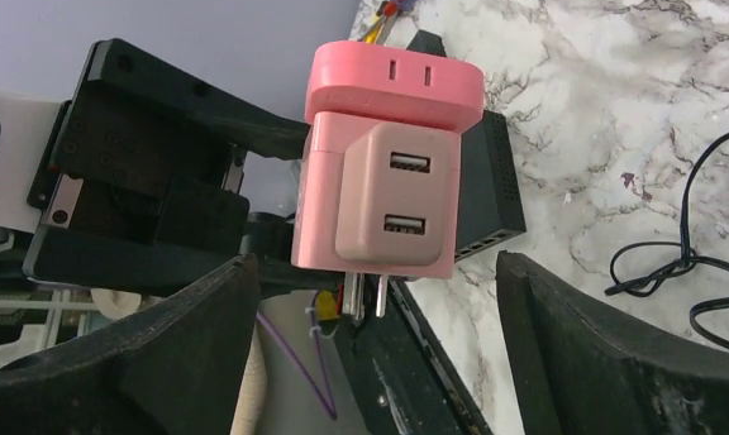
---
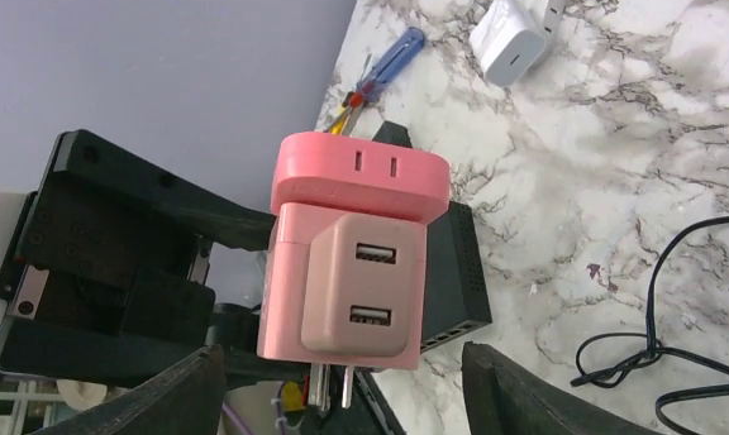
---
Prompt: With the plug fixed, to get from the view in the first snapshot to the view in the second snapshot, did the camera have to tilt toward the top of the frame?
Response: yes

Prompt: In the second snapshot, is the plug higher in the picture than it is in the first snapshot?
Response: no

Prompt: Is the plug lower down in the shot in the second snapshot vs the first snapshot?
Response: yes

